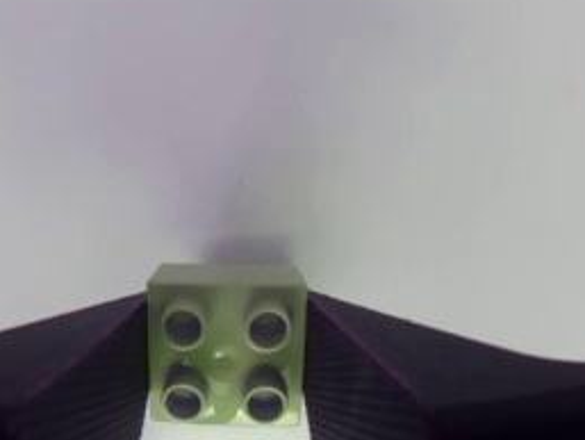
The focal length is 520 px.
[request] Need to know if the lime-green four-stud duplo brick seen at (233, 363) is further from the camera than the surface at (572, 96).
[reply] No
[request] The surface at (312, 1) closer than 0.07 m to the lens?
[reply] No
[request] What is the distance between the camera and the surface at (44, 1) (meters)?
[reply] Approximately 0.150 m
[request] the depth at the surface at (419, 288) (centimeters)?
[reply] Approximately 17.7 cm
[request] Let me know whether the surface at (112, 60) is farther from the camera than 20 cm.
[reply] No
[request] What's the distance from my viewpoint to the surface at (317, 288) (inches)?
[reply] Approximately 6.7 in
